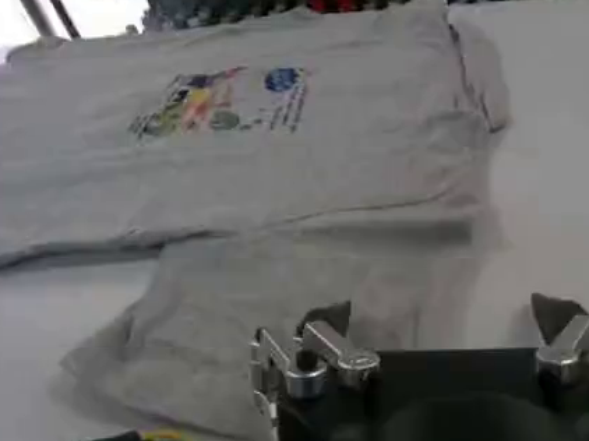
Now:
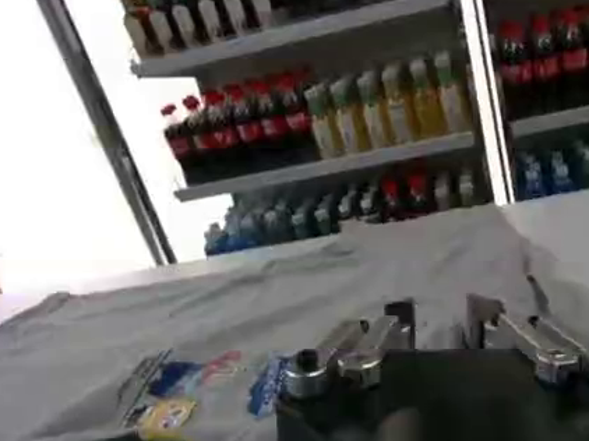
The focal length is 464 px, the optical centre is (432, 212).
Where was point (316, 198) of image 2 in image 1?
[240, 10]
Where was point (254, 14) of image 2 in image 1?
out of view
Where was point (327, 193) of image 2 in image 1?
[252, 5]
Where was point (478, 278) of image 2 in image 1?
[373, 56]
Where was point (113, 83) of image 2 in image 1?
out of view
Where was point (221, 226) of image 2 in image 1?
[139, 29]
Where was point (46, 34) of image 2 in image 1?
out of view
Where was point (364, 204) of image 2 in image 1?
hidden
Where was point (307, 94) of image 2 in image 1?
out of view
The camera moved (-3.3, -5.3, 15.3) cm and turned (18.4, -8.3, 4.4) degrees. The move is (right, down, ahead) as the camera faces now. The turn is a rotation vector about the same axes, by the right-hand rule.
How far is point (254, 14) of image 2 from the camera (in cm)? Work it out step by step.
Same point in image 1: out of view, so can't triangulate
Depth ≈ 122.3 cm
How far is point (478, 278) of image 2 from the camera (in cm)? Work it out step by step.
Same point in image 1: (373, 56)
Lens distortion: small
Corrected for the turn = (373, 56) rotated by (-18.4, 8.3, -4.4) degrees = (437, 213)
Shift in y = 213 - 278 = -65 px
Pixels from centre = 213 - 212 = 1 px
Depth = (focal length · move down - pixels from centre · move ahead) / shift = (464 · (-5.3) - 1 · 15.3) / (-65) = (-2459.2 - 15.3) / (-65) = -2474.5 / (-65) = 38.1 cm
